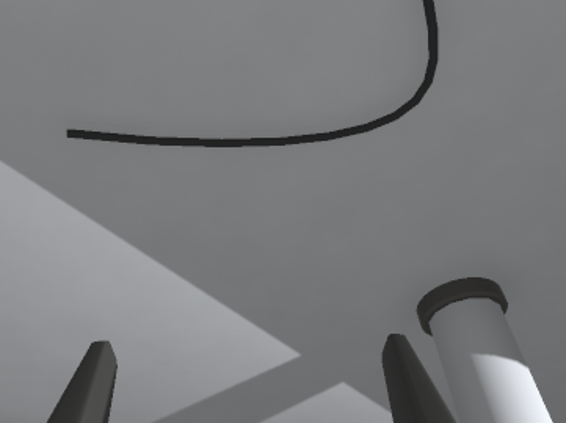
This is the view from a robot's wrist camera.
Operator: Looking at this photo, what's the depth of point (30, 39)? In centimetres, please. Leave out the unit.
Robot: 29.1
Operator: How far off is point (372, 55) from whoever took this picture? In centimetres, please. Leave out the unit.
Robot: 31.6
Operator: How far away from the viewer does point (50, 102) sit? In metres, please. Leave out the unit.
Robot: 0.320
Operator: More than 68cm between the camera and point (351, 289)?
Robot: No
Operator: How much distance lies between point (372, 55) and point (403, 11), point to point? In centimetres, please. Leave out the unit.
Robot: 3.1
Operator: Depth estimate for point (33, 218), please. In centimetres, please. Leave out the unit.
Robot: 38.9
